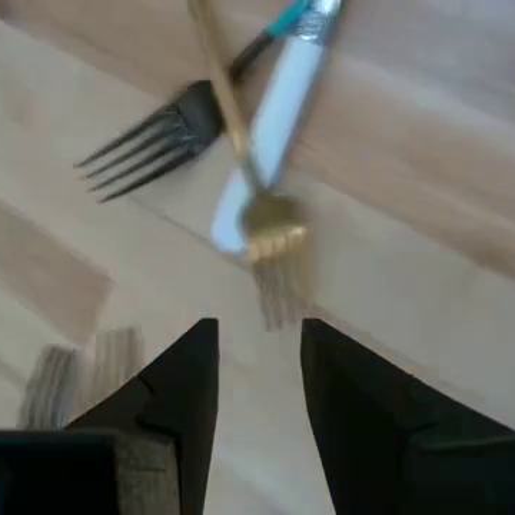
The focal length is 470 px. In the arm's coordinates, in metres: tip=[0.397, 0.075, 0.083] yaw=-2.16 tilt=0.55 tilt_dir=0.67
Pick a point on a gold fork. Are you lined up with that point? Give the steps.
Gold fork: at (245, 158)
Where the gripper would land: (353, 273)
Gap right in the image ~ -0.041 m
Gap up in the image ~ 0.042 m
Image right, in the arm's axes = (cos(yaw), sin(yaw)) = (cos(-2.16), sin(-2.16)) = (-0.556, -0.831)
Image up, in the arm's axes = (-sin(yaw), cos(yaw)) = (0.831, -0.556)
Move = gap right * image right + gap up * image up = -0.041 * (-0.556, -0.831) + 0.042 * (0.831, -0.556) = (0.058, 0.011) m
Target = tip + move = (0.397, 0.075) + (0.058, 0.011) = (0.455, 0.086) m
Distance to move = sqrt(0.058**2 + 0.011**2) = 0.059 m
Lined up (within 0.02 m)? 0.059 >= 0.02, so no
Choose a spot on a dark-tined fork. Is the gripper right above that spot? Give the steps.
Dark-tined fork: at (153, 140)
Where the gripper would land: (353, 273)
Gap right in the image ~ -0.087 m
Gap up in the image ~ 0.050 m
Image right, in the arm's axes = (cos(yaw), sin(yaw)) = (cos(-2.16), sin(-2.16)) = (-0.556, -0.831)
Image up, in the arm's axes = (-sin(yaw), cos(yaw)) = (0.831, -0.556)
Move = gap right * image right + gap up * image up = -0.087 * (-0.556, -0.831) + 0.050 * (0.831, -0.556) = (0.090, 0.044) m
Target = tip + move = (0.397, 0.075) + (0.090, 0.044) = (0.487, 0.119) m
Distance to move = sqrt(0.090**2 + 0.044**2) = 0.100 m
Lined up (within 0.02 m)? 0.100 >= 0.02, so no
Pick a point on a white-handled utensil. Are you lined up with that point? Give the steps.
White-handled utensil: at (273, 109)
Where the gripper would land: (353, 273)
Gap right in the image ~ -0.029 m
Gap up in the image ~ 0.060 m
Image right, in the arm's axes = (cos(yaw), sin(yaw)) = (cos(-2.16), sin(-2.16)) = (-0.556, -0.831)
Image up, in the arm's axes = (-sin(yaw), cos(yaw)) = (0.831, -0.556)
Move = gap right * image right + gap up * image up = -0.029 * (-0.556, -0.831) + 0.060 * (0.831, -0.556) = (0.066, -0.009) m
Target = tip + move = (0.397, 0.075) + (0.066, -0.009) = (0.463, 0.066) m
Distance to move = sqrt(0.066**2 + (-0.009)**2) = 0.067 m
Lined up (within 0.02 m)? 0.067 >= 0.02, so no
